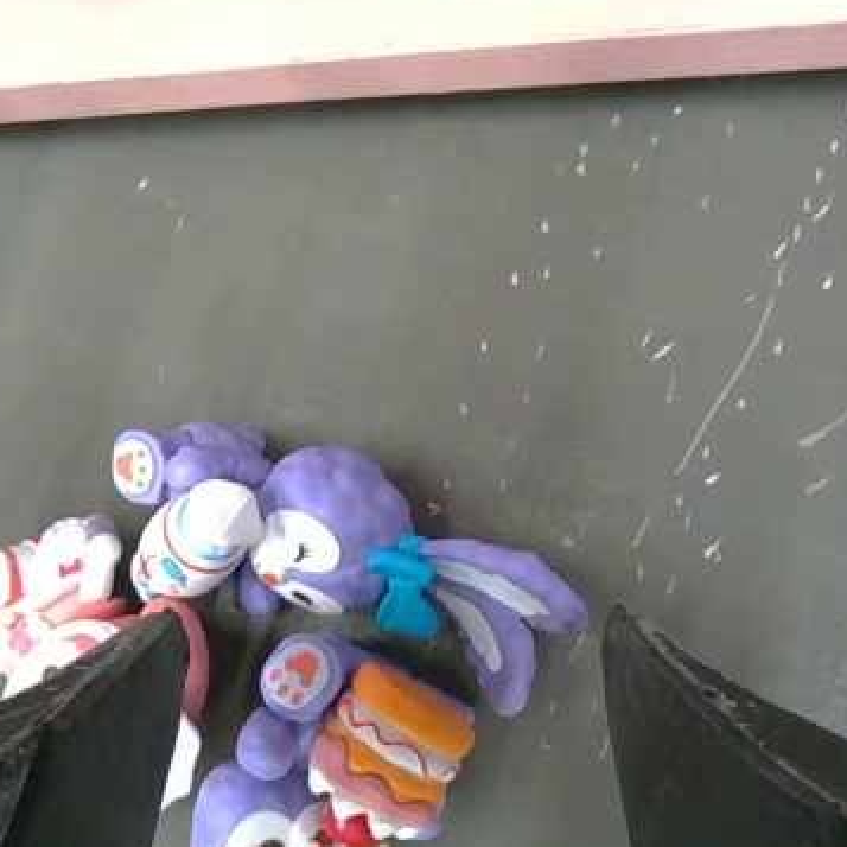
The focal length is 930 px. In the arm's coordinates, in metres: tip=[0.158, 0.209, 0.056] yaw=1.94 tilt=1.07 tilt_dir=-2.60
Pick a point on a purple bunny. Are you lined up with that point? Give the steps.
Purple bunny: at (340, 551)
Where the gripper would land if lowered straight down: (443, 637)
Offset right in the image ≈ -0.014 m
Offset up in the image ≈ 0.015 m
Image right, in the arm's axes = (cos(yaw), sin(yaw)) = (cos(1.94), sin(1.94)) = (-0.361, 0.933)
Image up, in the arm's axes = (-sin(yaw), cos(yaw)) = (-0.933, -0.361)
Move = offset right × image right + offset up × image up = -0.014 × (-0.361, 0.933) + 0.015 × (-0.933, -0.361) = (-0.009, -0.018) m
Goal = tip + move = (0.158, 0.209) + (-0.009, -0.018) = (0.149, 0.191) m
Length of the move = √((-0.009)² + (-0.018)²) = 0.02012 m
Lined up (within 0.02 m)? 0.02012 ≥ 0.02, so no
